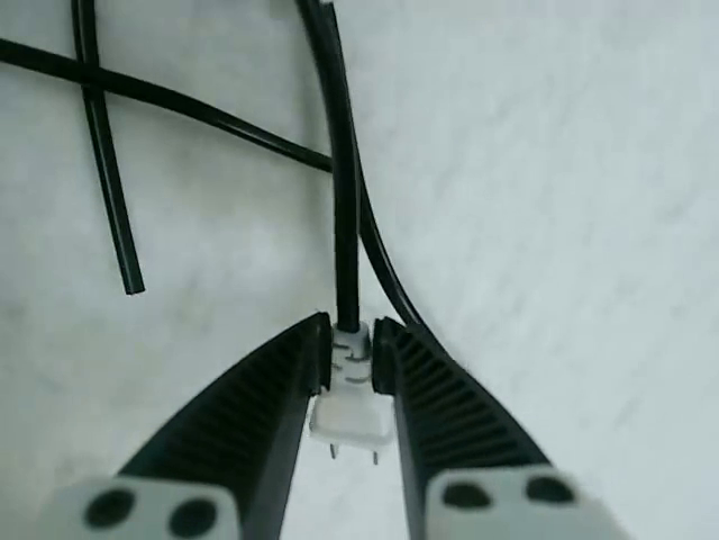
Depth reading at pixel column 319, row 276 in centimeters? Digits only. -> 15.7
Find the distance between pixel column 616, row 326 and the camera. In centimeters, please. Digits only. -> 16.9
i need the depth for pixel column 139, row 128
In centimeters, please. Digits only. -> 13.9
What's the distance between pixel column 616, row 326 and pixel column 319, row 276 in centimeters? Digits only. -> 9.9
What distance separates pixel column 46, row 434 from the camera in centimeters? Digits only. -> 16.8
